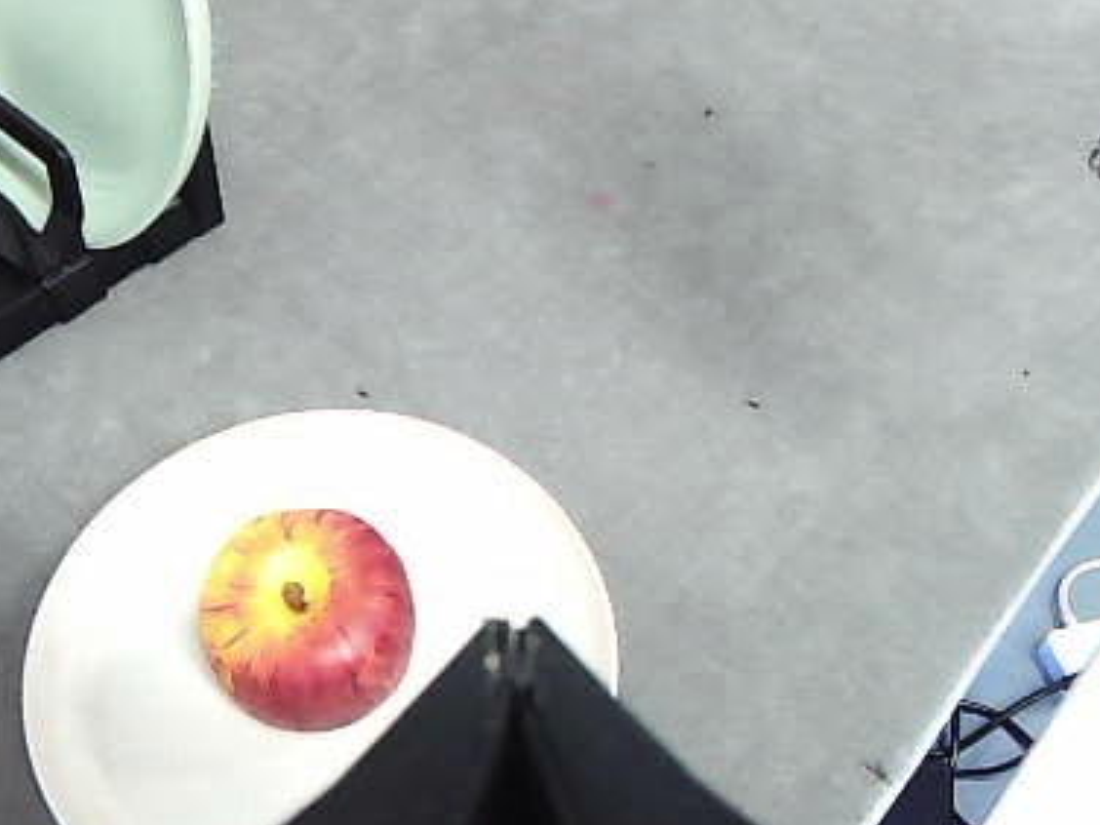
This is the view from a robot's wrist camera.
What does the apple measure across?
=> It measures about 76 mm.
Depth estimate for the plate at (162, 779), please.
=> 450 mm, roughly.
